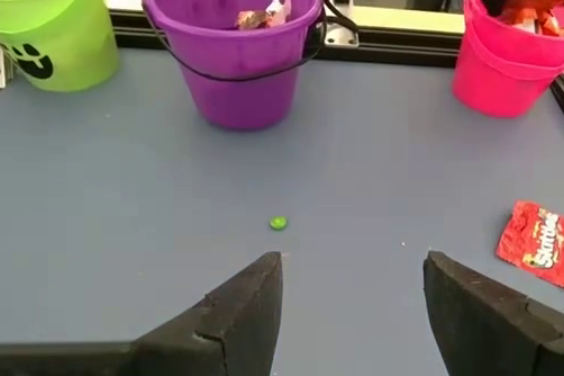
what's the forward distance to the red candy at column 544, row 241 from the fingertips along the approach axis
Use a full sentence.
To be level with the red candy at column 544, row 241, the gripper must still advance 0.21 metres.
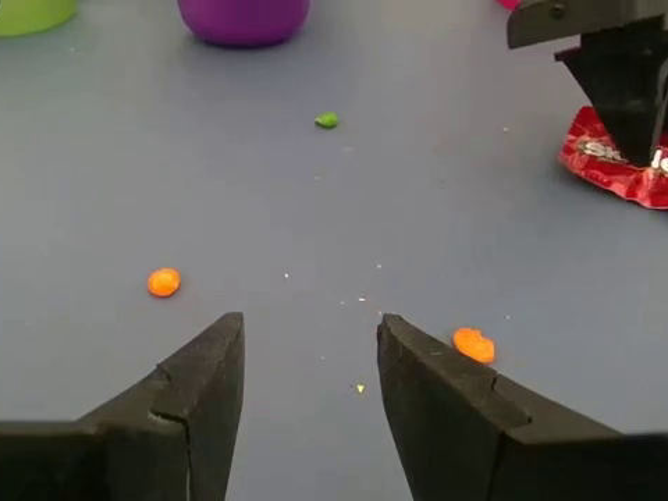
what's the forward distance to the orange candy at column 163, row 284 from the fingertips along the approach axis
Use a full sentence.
To be level with the orange candy at column 163, row 284, the gripper must still advance 0.09 metres.
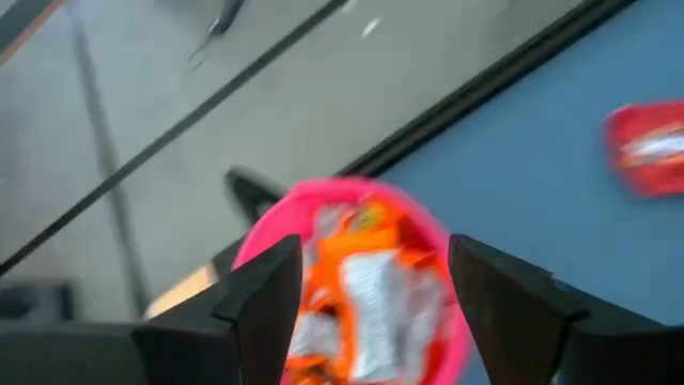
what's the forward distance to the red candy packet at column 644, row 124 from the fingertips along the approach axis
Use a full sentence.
To be level with the red candy packet at column 644, row 124, the gripper must still advance 0.16 metres.
